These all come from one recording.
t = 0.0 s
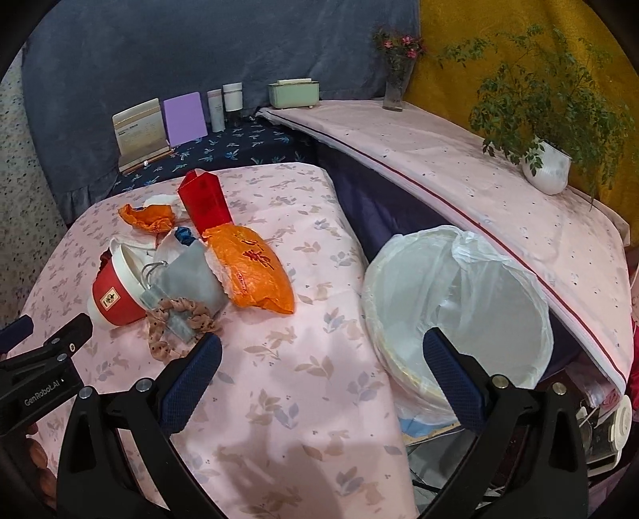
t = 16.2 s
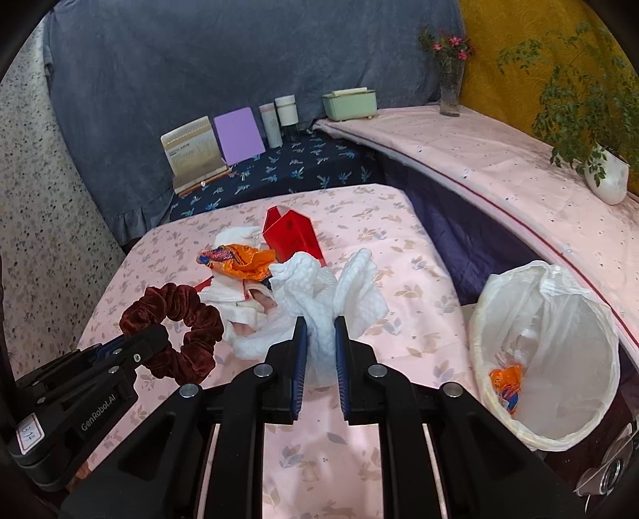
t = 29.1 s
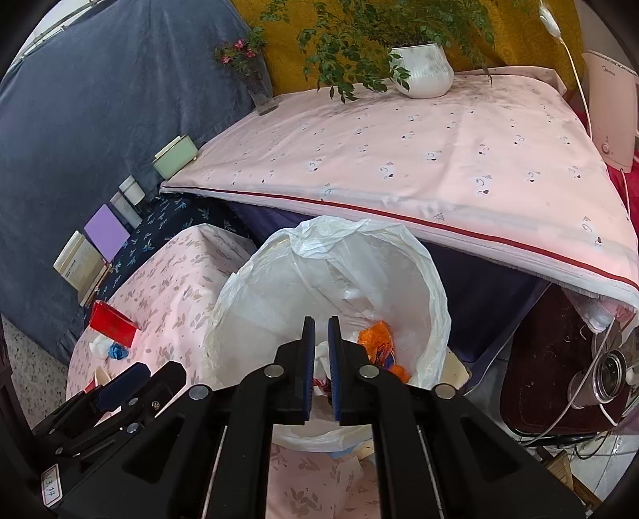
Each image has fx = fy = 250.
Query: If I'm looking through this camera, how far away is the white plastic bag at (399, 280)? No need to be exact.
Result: 285 millimetres
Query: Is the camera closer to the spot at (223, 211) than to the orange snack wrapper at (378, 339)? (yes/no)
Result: No
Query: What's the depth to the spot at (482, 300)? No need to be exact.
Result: 464 millimetres
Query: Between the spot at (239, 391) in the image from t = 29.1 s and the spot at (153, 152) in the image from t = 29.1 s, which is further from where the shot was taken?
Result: The spot at (153, 152) in the image from t = 29.1 s
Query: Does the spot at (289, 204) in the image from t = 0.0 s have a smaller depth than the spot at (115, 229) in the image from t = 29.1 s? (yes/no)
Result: Yes
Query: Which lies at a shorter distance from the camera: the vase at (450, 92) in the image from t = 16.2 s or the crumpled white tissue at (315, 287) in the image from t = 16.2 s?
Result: The crumpled white tissue
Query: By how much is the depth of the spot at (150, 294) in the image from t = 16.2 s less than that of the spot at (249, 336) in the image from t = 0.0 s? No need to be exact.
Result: 85 millimetres
